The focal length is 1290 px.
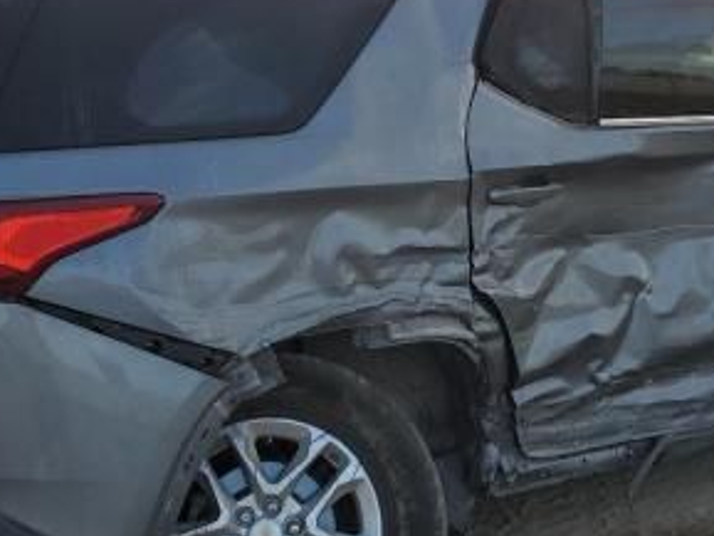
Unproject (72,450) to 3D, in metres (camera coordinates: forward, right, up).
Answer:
(2.80, -0.60, -0.39)

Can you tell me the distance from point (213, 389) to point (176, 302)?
0.21 metres

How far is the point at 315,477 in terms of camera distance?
10.4 feet

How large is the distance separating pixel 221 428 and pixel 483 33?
1.20 m

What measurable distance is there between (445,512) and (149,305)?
960mm

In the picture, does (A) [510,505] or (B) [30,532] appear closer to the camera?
(B) [30,532]

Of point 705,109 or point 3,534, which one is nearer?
point 3,534

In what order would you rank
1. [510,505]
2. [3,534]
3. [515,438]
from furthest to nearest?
1. [510,505]
2. [515,438]
3. [3,534]

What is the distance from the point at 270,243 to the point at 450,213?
501 millimetres

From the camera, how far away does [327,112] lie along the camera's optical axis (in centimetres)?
308

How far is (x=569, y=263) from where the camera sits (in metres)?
3.43

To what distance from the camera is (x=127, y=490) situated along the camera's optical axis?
2.84 metres

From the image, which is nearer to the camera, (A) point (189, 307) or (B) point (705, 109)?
(A) point (189, 307)

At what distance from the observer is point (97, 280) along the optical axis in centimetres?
280

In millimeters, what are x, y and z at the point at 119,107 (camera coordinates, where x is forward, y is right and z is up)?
(2910, -519, 354)

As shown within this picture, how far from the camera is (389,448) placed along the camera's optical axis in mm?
3155

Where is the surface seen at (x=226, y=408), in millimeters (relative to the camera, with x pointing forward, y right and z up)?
(2930, -291, -316)

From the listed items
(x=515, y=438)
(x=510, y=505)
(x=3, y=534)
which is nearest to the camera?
(x=3, y=534)

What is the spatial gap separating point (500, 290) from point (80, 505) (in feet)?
3.89

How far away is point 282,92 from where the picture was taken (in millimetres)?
3065

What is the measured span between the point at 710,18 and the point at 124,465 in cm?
212

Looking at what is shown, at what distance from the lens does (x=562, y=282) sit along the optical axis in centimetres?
343

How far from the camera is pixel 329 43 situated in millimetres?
3131
